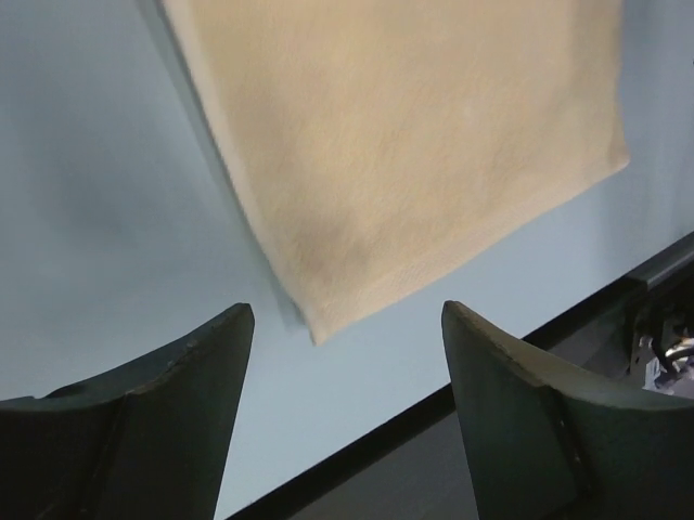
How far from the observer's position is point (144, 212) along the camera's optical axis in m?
0.150

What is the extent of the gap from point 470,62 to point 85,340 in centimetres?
20.1

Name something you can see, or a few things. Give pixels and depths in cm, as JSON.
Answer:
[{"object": "towel", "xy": [412, 152], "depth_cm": 20.0}]

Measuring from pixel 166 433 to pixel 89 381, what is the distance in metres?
0.018

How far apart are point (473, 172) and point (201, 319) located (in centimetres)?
15.1

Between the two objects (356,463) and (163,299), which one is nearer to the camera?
(163,299)

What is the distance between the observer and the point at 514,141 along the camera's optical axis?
0.764ft

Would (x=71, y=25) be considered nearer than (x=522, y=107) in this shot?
Yes

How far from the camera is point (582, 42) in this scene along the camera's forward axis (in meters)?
0.240

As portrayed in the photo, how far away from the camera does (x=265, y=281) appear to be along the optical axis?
181 mm

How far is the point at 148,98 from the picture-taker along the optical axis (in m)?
0.142

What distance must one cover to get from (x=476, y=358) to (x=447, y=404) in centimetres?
17.1

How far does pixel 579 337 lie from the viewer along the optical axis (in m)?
0.328

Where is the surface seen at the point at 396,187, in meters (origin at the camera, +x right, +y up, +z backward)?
(0.022, 0.032, -0.201)

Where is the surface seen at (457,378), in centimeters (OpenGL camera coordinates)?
(3.4, -3.9, -13.4)

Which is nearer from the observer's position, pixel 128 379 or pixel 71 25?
pixel 128 379

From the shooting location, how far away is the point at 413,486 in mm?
270

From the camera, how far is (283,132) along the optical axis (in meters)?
0.167
